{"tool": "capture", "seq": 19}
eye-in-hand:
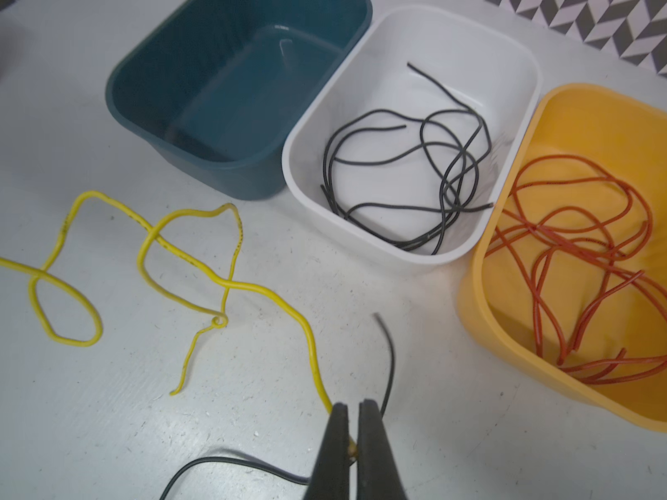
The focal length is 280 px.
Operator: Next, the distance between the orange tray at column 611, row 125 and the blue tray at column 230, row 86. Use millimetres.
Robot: 398 millimetres
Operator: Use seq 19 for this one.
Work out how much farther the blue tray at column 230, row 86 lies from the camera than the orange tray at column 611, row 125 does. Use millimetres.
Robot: 95 millimetres
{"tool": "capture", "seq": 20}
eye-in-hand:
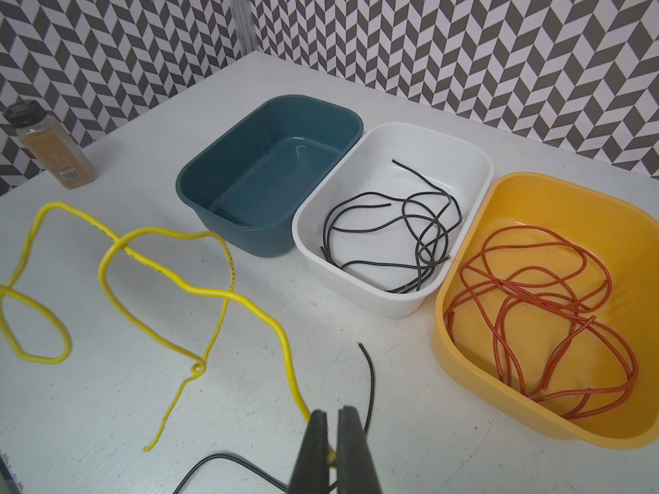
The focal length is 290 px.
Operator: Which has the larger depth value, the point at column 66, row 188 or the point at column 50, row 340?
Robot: The point at column 66, row 188
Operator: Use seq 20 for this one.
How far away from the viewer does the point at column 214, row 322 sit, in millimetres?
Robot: 328 millimetres
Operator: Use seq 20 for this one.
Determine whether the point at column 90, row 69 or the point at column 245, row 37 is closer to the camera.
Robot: The point at column 90, row 69
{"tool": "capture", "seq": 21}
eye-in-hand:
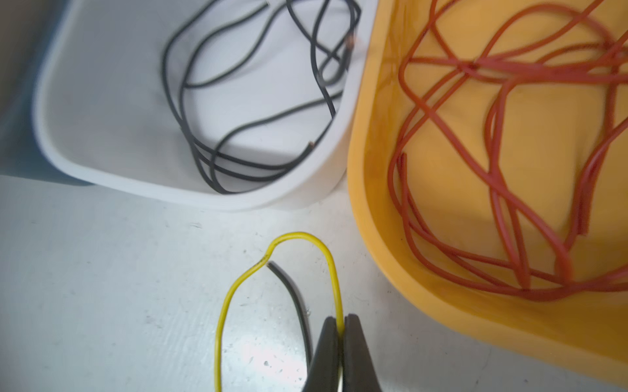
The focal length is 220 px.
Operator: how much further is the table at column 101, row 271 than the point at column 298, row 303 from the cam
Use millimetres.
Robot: 33 millimetres
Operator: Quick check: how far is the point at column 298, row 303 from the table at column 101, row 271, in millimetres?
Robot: 162 millimetres
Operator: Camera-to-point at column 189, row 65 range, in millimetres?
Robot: 180 millimetres
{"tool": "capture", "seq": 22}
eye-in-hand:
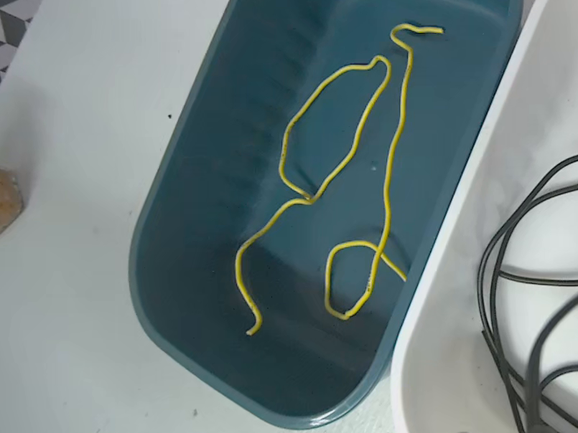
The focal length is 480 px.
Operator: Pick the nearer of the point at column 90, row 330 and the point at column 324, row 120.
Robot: The point at column 324, row 120
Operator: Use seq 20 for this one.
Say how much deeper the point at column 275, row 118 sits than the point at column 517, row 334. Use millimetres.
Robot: 194 millimetres
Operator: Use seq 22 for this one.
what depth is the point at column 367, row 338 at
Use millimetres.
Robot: 294 millimetres
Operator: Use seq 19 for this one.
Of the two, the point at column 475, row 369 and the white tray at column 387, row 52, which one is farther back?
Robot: The white tray at column 387, row 52
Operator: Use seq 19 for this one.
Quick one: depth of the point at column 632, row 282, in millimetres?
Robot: 228 millimetres
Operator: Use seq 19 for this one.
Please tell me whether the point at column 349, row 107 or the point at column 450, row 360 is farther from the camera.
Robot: The point at column 349, row 107
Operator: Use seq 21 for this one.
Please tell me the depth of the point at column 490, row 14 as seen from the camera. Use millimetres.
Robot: 147 millimetres
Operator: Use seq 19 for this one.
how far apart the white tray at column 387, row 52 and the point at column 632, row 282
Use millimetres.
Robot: 318 millimetres
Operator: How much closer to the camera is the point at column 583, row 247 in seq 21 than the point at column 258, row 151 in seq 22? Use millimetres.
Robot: 221 millimetres
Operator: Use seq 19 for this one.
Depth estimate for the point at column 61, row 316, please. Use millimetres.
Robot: 258 millimetres
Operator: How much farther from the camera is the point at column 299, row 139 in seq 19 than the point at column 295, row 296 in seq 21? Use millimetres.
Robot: 96 millimetres
